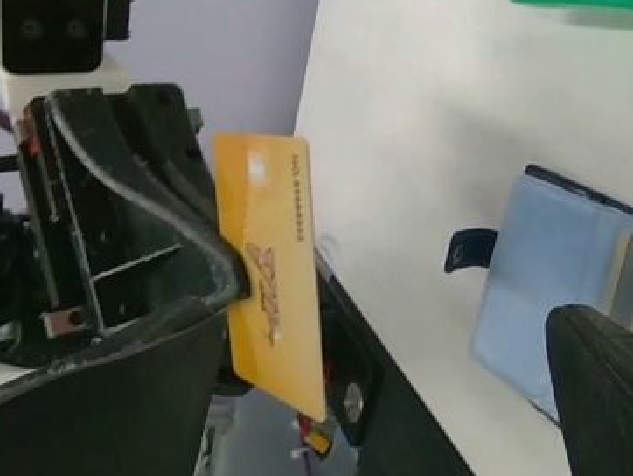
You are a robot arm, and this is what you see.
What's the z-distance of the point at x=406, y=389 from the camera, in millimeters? Roughly 440 millimeters.
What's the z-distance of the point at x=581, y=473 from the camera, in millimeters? Roughly 120 millimeters.
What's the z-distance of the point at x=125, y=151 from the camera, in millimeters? Roughly 274 millimeters.
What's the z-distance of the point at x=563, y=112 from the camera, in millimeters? Roughly 309 millimeters.
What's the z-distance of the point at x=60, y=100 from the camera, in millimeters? Roughly 279 millimeters.
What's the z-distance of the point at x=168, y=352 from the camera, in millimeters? Roughly 120 millimeters.
